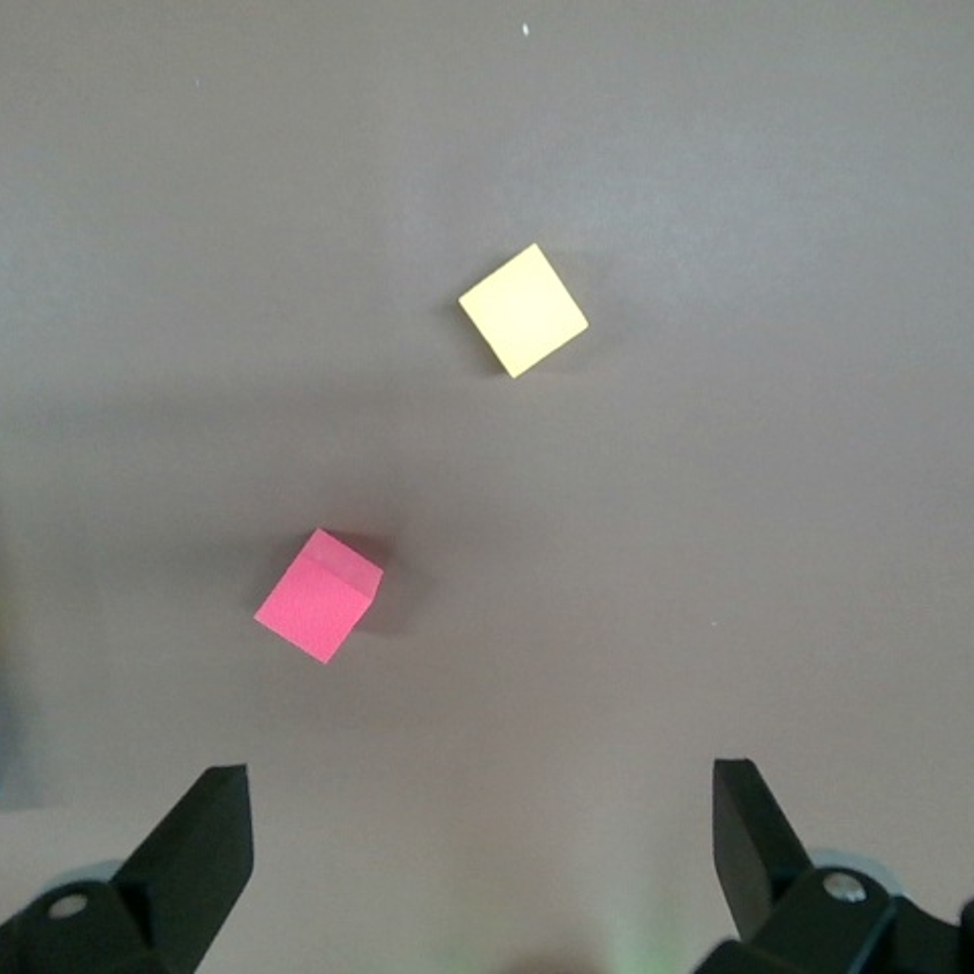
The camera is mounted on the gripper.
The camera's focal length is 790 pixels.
### Quick one: lateral offset from the jaws to the yellow-looking block at x=522, y=309?
0.7 cm to the right

### Gripper-frame vertical error to the yellow-looking block at x=522, y=309?
13.5 cm up

### Please tell me the depth of the yellow-looking block at x=522, y=309 as seen from the camera.
50.5 cm

